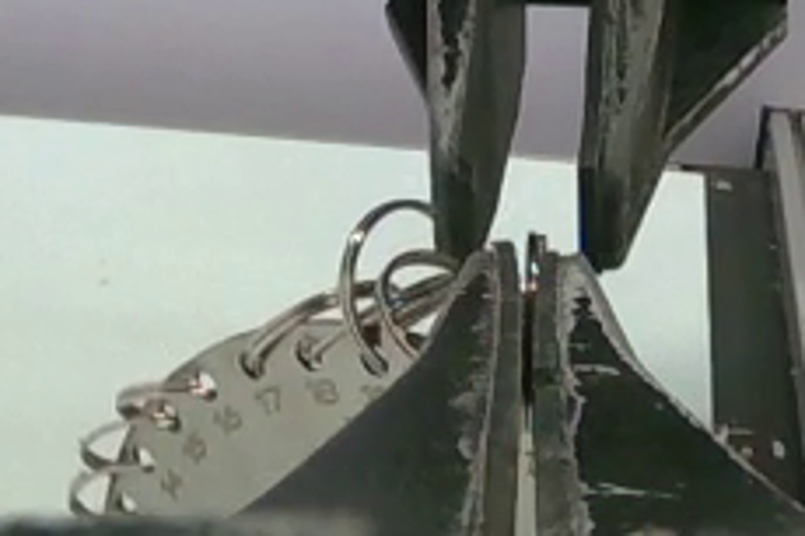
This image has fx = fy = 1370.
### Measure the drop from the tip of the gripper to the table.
28.3 centimeters

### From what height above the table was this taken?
36.6 centimeters

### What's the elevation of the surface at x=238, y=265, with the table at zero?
0.0 centimeters

